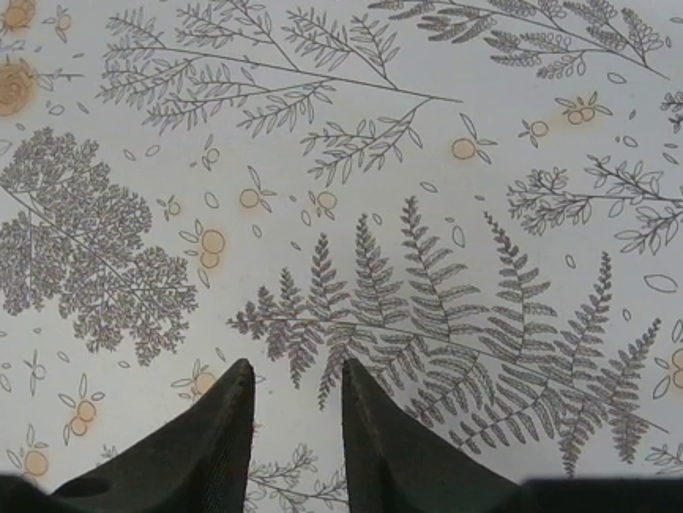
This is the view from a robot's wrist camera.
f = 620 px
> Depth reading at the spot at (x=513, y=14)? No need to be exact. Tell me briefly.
The depth of the spot at (x=513, y=14) is 10 inches.
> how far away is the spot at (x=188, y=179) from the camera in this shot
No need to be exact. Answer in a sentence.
From where the picture was taken, the spot at (x=188, y=179) is about 11 inches away.
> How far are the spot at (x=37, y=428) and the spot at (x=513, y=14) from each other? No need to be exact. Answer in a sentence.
The segment joining the spot at (x=37, y=428) and the spot at (x=513, y=14) has a length of 11 inches.
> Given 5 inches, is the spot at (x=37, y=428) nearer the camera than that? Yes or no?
no
